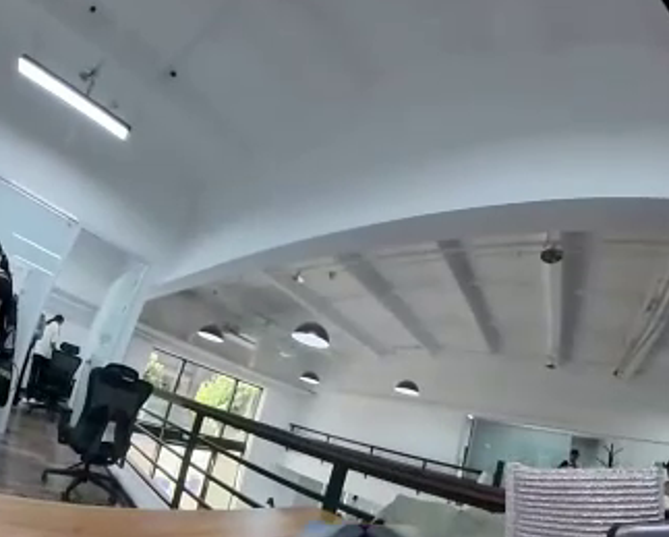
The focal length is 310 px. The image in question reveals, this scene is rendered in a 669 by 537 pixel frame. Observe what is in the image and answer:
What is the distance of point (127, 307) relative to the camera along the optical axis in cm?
340.3

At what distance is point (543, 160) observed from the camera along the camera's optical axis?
130.9 cm

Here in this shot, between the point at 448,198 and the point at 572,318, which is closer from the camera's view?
the point at 448,198

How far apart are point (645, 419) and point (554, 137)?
571.2cm

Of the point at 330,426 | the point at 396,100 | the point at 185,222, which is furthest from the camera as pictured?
the point at 330,426

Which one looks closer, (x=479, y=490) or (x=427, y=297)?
(x=479, y=490)

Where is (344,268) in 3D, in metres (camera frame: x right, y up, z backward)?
(0.150, 0.004, -4.735)

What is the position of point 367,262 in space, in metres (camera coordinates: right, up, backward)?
(0.492, 0.102, -4.787)

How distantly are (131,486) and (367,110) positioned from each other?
3624 millimetres

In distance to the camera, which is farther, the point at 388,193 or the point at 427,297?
the point at 427,297

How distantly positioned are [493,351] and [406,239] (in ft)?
15.901

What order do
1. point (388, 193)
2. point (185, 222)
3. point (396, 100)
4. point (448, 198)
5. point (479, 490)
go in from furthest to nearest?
1. point (185, 222)
2. point (396, 100)
3. point (388, 193)
4. point (448, 198)
5. point (479, 490)

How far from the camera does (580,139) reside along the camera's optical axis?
1.250 metres

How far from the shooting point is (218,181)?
13.023 feet

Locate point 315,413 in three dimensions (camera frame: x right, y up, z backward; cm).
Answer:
(-45.5, -307.5, -620.6)

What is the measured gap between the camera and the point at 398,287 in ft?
16.546

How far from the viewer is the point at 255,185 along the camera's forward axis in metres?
3.160

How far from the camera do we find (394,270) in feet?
15.509

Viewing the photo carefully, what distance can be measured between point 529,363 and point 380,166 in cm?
518.3

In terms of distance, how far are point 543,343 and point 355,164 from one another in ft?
15.811

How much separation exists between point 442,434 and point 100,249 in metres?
6.128

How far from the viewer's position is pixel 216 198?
3.751 meters

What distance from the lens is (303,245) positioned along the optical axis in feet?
6.976
